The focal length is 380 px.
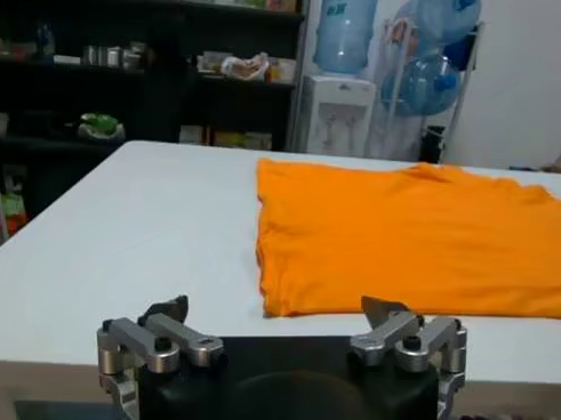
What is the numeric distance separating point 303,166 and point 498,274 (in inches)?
14.46

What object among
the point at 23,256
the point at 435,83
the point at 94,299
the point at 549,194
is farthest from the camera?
the point at 435,83

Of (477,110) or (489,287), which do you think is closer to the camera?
(489,287)

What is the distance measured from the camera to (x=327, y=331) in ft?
0.986

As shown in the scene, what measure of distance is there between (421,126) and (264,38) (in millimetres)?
1035

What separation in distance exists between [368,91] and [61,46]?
155.5cm

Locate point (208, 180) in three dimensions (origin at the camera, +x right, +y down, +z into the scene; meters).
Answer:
(-0.116, -0.047, 0.597)

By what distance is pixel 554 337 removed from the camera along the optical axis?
327 mm

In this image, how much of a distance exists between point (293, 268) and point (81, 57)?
6.435 feet

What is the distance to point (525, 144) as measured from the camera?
239.2 cm

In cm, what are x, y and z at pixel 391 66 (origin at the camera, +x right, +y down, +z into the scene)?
(54.7, -71.1, 190.1)

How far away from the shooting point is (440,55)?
1.859 meters

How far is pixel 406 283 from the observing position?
0.372 m

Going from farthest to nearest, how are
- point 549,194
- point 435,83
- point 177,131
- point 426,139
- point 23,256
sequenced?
point 426,139 → point 435,83 → point 177,131 → point 549,194 → point 23,256

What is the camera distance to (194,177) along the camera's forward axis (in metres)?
0.601

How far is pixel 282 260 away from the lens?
380 mm

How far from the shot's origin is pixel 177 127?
1.430 m

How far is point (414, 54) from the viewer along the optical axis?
1.833m

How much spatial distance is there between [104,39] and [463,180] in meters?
1.879

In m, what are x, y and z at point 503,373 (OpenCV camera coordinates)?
(0.161, 0.119, 0.280)

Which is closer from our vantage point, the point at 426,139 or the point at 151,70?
the point at 151,70

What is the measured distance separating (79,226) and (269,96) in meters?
1.745

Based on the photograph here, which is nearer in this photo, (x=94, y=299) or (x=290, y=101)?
(x=94, y=299)
